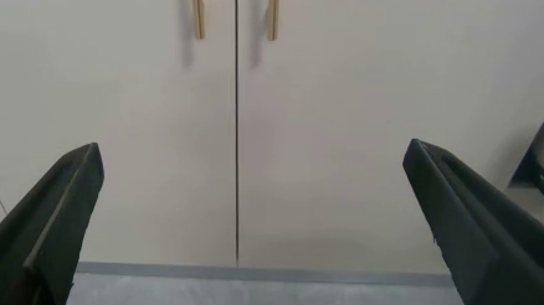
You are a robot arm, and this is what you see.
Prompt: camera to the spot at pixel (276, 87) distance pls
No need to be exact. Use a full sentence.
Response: Measured from the camera, the spot at pixel (276, 87) is 509 mm away.

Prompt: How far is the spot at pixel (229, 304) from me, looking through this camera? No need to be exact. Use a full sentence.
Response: From the lens, the spot at pixel (229, 304) is about 800 mm away.

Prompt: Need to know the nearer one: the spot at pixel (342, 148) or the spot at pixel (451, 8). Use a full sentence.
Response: Depth-wise, of the spot at pixel (342, 148) and the spot at pixel (451, 8), the nearer is the spot at pixel (451, 8).

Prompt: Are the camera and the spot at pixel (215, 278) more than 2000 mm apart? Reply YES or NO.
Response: NO

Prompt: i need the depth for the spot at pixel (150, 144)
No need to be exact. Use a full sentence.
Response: The spot at pixel (150, 144) has a depth from the camera of 552 mm.

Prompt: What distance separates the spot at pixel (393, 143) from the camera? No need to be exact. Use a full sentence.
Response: The distance between the camera and the spot at pixel (393, 143) comes out to 566 mm.

